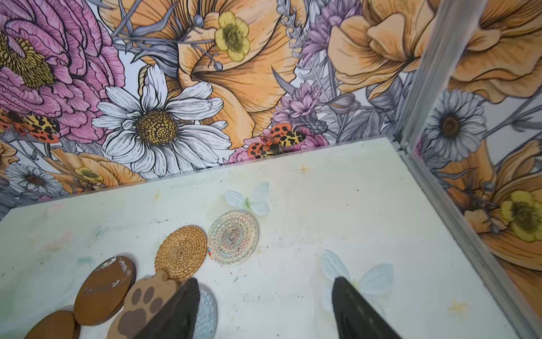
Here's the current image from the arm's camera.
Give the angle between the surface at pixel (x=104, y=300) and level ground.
1°
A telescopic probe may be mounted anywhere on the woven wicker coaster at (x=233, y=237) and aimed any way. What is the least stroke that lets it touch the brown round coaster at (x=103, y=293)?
5.7 inches
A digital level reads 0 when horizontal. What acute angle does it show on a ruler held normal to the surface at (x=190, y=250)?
88°
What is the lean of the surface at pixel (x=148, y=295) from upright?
86°
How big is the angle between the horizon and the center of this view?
47°
